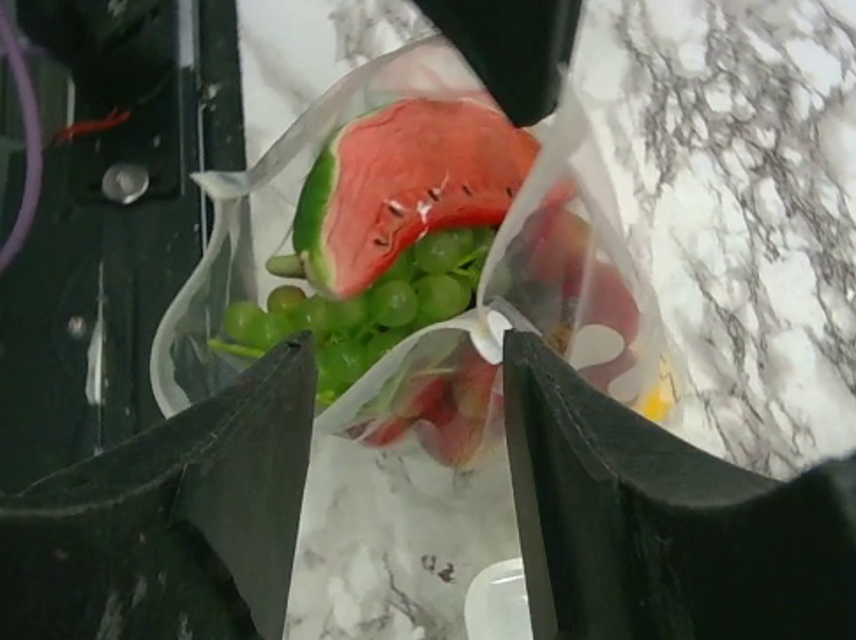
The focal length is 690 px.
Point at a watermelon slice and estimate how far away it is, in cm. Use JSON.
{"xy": [417, 168], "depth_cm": 26.7}
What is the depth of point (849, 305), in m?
0.47
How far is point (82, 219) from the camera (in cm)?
45.1
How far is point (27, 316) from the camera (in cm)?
42.2
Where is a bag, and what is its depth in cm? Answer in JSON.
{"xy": [558, 279], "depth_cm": 24.6}
